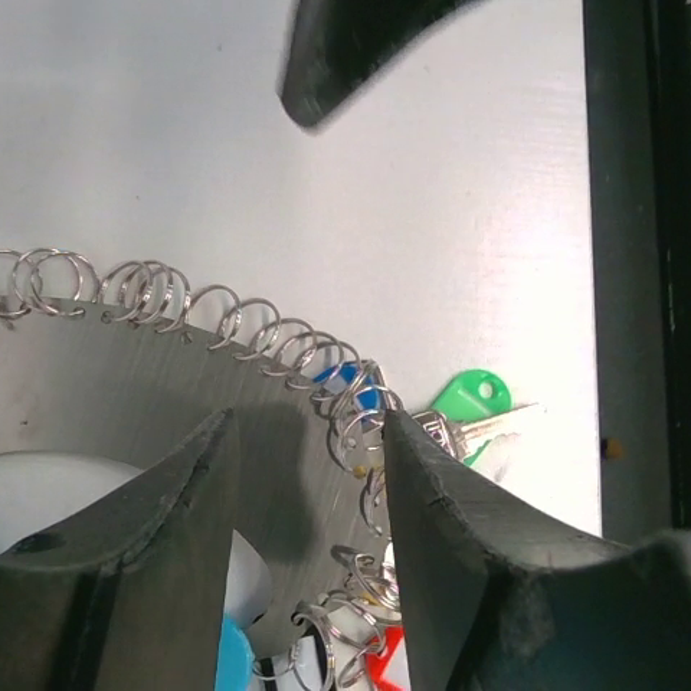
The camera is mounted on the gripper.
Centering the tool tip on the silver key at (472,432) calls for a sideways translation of 55 mm to the right.
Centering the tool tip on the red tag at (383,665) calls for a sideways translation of 23 mm to the right.
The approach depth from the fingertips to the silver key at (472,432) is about 31 mm.
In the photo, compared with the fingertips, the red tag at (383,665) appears lower.
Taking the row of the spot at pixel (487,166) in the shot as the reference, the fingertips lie below it.
